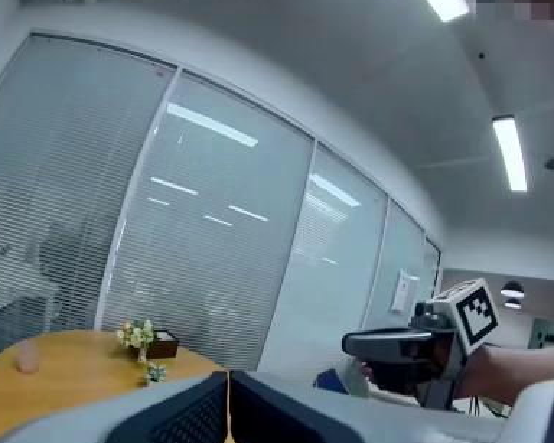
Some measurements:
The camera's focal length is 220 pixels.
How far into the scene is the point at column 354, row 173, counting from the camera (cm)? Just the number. 217
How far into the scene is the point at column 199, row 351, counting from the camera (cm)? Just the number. 117
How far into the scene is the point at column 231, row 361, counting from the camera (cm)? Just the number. 128
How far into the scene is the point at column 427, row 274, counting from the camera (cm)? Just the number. 324
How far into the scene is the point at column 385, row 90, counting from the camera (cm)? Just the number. 233
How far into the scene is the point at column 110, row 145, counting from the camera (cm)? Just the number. 103
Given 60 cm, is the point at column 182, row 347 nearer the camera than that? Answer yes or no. no
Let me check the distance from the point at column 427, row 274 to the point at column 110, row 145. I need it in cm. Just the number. 424
